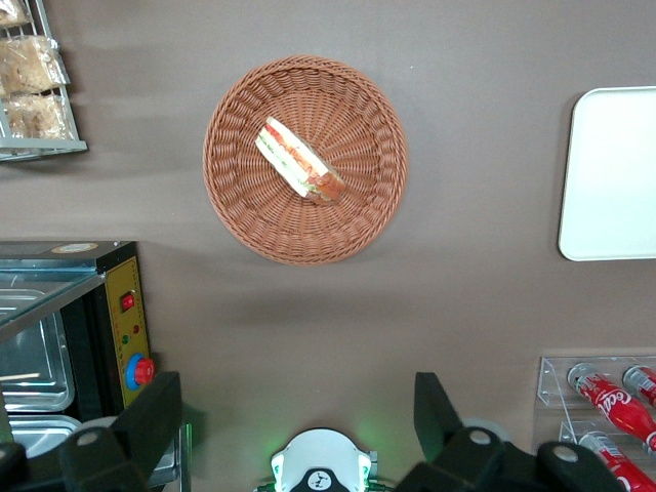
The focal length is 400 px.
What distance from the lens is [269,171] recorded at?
0.609 metres

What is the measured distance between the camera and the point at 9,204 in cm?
64.0

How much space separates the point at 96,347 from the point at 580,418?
2.674ft

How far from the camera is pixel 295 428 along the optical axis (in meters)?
0.742

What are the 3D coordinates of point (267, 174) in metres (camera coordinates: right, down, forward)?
(-0.098, -0.118, 0.614)

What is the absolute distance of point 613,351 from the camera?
696mm

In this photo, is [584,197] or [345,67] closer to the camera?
[345,67]

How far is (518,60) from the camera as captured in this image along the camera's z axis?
1.907 ft

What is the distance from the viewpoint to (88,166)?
624 millimetres

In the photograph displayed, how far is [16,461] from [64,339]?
0.553 metres

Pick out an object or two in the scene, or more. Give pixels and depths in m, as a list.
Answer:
- sandwich (299, 160): 0.518 m
- cream tray (615, 175): 0.619 m
- round reddish-brown basket (350, 113): 0.587 m

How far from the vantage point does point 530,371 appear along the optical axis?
2.321ft

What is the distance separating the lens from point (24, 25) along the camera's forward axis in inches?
22.06

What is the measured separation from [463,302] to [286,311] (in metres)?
0.303

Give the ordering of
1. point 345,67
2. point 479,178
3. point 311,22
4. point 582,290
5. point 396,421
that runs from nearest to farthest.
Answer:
1. point 345,67
2. point 311,22
3. point 479,178
4. point 582,290
5. point 396,421

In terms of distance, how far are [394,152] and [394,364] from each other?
0.370m

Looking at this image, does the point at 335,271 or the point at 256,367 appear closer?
the point at 335,271

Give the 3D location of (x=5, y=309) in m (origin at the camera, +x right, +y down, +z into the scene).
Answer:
(-0.339, 0.060, 0.412)
